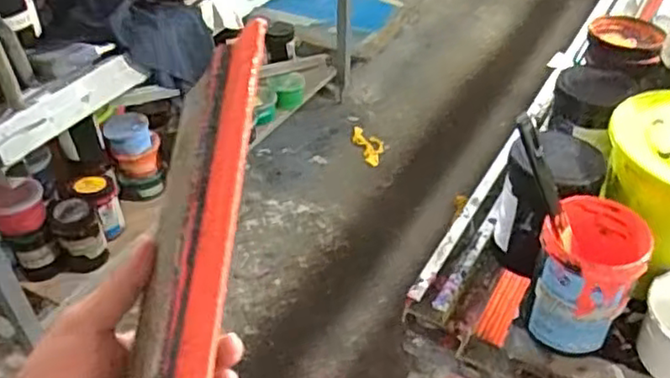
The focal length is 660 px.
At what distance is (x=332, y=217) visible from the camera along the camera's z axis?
194.4 cm

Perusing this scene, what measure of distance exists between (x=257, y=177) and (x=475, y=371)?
4.344 ft

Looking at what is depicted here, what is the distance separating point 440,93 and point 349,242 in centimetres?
71.5

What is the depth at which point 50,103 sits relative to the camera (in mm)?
1081

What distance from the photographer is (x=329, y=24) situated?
229.8 cm

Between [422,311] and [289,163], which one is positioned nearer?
[422,311]

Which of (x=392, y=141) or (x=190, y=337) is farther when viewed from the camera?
(x=392, y=141)

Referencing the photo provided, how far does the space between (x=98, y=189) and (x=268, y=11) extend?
864 millimetres

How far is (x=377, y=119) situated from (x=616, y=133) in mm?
1479

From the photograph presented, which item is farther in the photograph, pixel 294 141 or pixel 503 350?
pixel 294 141

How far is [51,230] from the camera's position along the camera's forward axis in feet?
5.052

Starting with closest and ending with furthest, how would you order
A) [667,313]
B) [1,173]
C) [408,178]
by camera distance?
[667,313] → [1,173] → [408,178]

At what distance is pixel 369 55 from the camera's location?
2.289 meters

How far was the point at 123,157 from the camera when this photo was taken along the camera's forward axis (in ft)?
5.800

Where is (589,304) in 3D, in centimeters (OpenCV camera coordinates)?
(26.2, 11.8, 65.9)

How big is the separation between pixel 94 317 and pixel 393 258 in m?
1.501

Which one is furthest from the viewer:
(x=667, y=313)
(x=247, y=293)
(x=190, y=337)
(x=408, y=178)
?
(x=408, y=178)

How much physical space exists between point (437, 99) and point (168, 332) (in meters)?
2.025

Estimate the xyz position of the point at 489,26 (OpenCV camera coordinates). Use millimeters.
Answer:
(599, -627, 2543)

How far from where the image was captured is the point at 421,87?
2324mm

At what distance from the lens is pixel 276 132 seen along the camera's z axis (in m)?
2.111

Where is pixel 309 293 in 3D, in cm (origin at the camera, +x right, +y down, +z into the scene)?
(-6.7, 27.9, 175.9)

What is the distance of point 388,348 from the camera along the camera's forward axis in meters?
1.603
